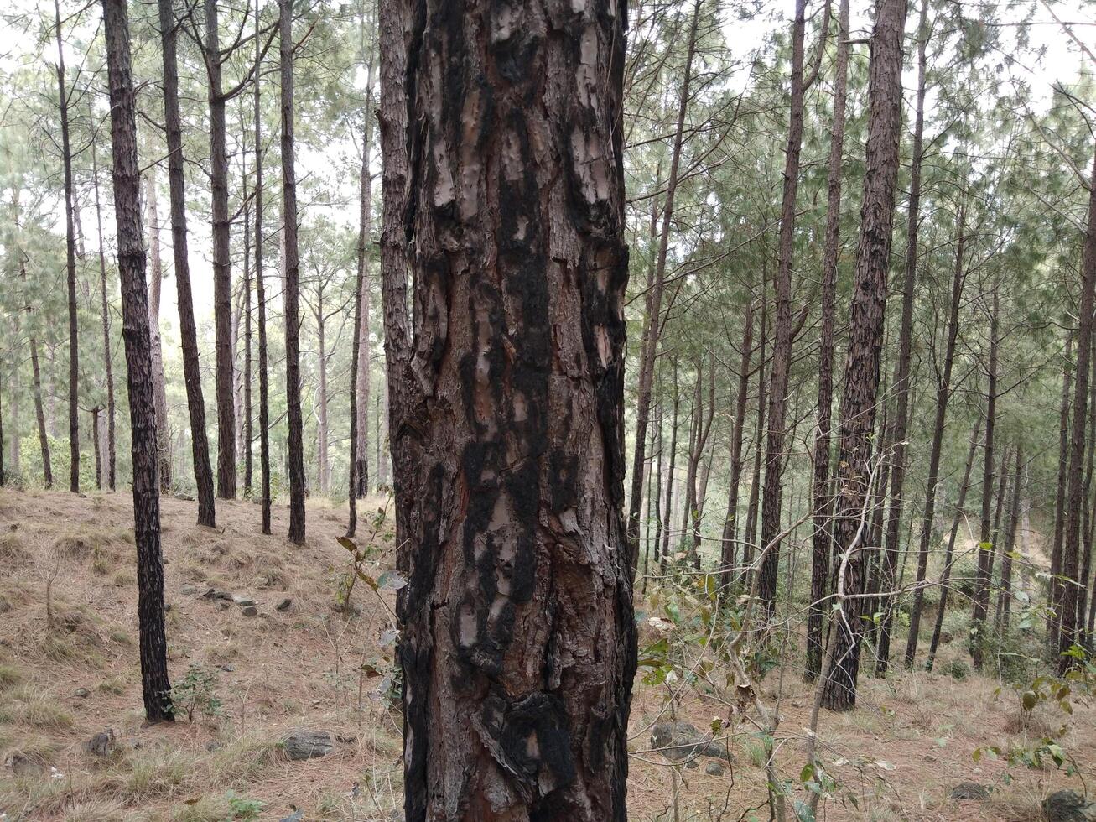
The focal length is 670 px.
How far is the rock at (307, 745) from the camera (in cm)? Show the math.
Edge pixels: (282, 749), (333, 739)
True size ~ 34.2 cm
Size in the image = sqrt((333 - 282)**2 + (749 - 739)**2) = 52 px
Distance from the camera = focal length * true size / size in the image = 670 * 34.2 / 52 = 440.7 cm
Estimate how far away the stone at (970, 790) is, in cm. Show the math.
Edge pixels: (951, 790), (990, 792)
True size ~ 23.5 cm
Size in the image = sqrt((990 - 951)**2 + (792 - 790)**2) = 39 px
Distance from the camera = focal length * true size / size in the image = 670 * 23.5 / 39 = 403.7 cm
